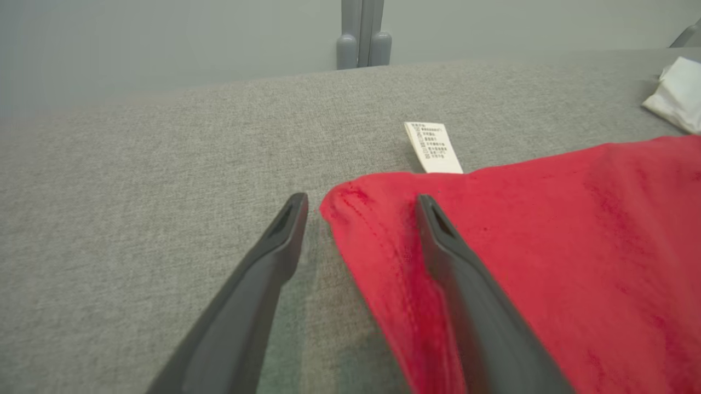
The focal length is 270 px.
Q1. Find the distance between point (377, 122) and the camera. (in centimeters)
A1. That's 16.4 centimetres.

Q2. Quick one: how much further out is point (525, 148) than point (182, 310)? (in centimeters)
A2. Estimated 5.5 centimetres.

Q3. Compared with point (522, 16), is point (623, 56) farther from the camera? Return a boolean.
A3. False

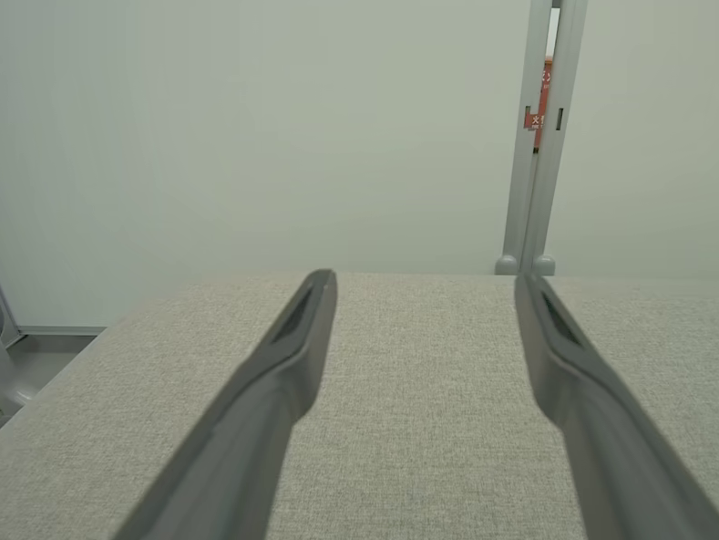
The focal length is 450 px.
Q4. Find the distance between point (251, 387) and the camera. (in centimeters)
A4. That's 7.6 centimetres.

Q5. Quick one: how much further out is point (66, 87) than point (309, 461)? (in centimeters)
A5. Estimated 46.1 centimetres.

Q6. Compared with point (625, 292), is point (497, 188) farther from the camera? Return a boolean.
A6. True

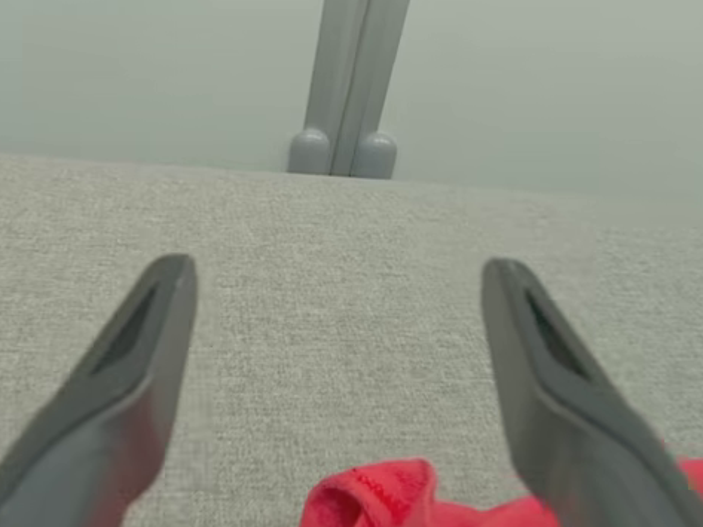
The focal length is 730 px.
Q7. Find the distance between point (278, 51) and the camera. (in centimeters)
A7. That's 65.4 centimetres.

Q8. Quick one: how much further out is point (424, 328) than point (171, 294)? (in centimeters)
A8. Estimated 18.3 centimetres.

Q9. Compared with point (586, 126), is point (256, 214) farther from the camera? Return a boolean.
A9. False

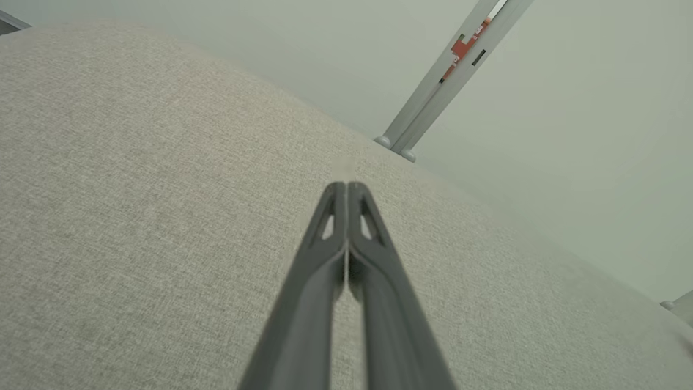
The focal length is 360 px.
Q10. Find the distance between point (146, 279) and the camera. (in centimeters)
A10. That's 18.6 centimetres.

Q11. Quick one: how much further out is point (650, 296) than point (99, 102)? (in centimeters)
A11. Estimated 80.0 centimetres.

Q12. Compared with point (162, 197), is point (403, 164) farther from the camera? Return a boolean.
A12. True

